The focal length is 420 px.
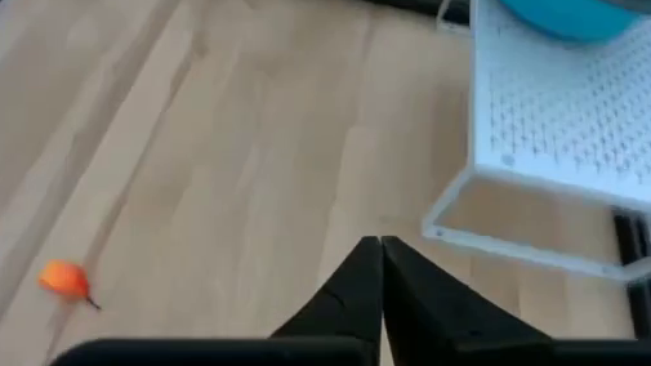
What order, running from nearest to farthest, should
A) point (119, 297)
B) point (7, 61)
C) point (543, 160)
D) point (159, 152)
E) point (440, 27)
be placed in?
point (543, 160) → point (119, 297) → point (159, 152) → point (7, 61) → point (440, 27)

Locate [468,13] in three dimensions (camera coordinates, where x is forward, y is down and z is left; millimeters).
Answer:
(546, -225, -190)

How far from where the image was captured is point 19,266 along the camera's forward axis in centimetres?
34.7

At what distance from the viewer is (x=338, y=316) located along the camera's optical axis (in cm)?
6.4

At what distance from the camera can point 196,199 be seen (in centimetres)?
39.4

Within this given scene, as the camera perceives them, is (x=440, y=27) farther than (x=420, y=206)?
Yes

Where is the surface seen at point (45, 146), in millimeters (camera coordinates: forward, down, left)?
(404, -35, 268)

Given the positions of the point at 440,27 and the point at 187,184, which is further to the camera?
the point at 440,27

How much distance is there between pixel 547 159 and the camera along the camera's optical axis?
0.290m

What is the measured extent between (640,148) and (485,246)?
15.4 centimetres

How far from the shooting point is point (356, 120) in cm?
46.1

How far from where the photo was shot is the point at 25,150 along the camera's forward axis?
1.309 feet

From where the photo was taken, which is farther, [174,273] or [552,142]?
[174,273]

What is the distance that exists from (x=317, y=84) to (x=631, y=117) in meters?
0.304

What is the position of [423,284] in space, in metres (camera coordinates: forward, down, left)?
(0.075, 0.018, -0.018)

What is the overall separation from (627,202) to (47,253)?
1.487 feet

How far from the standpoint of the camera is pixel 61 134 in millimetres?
411

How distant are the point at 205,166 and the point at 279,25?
22.0 centimetres

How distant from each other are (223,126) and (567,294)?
37.7 centimetres

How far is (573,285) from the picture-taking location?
0.392m

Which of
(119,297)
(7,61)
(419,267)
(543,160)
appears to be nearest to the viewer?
(419,267)

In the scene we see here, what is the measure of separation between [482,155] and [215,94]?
11.63 inches

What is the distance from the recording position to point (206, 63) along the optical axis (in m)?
0.476
